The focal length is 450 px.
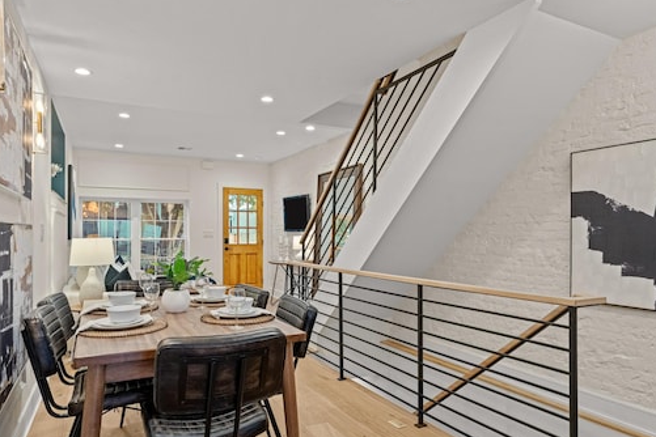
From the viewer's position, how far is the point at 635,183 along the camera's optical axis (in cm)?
293

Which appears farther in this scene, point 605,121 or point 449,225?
point 449,225

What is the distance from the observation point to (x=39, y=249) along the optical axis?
3291 millimetres

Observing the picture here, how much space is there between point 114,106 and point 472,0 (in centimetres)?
415

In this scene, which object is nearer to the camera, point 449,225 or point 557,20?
point 557,20

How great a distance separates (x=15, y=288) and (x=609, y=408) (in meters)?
3.71

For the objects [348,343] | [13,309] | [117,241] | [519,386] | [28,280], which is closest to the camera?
[13,309]

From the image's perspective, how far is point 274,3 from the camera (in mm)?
2652

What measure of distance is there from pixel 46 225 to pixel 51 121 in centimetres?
119

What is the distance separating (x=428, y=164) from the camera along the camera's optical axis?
312cm

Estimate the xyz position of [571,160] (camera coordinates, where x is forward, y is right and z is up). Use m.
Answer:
(3.34, 1.79, 0.42)

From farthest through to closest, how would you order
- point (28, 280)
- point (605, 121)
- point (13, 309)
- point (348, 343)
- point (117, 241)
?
point (117, 241) → point (348, 343) → point (605, 121) → point (28, 280) → point (13, 309)

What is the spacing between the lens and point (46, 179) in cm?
362

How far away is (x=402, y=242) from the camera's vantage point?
3835 mm

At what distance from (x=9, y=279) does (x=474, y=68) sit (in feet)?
9.25

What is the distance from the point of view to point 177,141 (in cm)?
711

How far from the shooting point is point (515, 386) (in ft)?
12.3

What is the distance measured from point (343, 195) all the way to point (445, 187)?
3126 millimetres

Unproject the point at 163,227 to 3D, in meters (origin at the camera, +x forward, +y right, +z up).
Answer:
(8.47, -3.09, -0.17)

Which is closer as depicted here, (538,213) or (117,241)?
(538,213)

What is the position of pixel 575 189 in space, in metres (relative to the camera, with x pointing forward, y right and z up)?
(3.28, 1.79, 0.21)

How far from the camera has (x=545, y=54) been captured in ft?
9.56

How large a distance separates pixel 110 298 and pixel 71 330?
394 millimetres
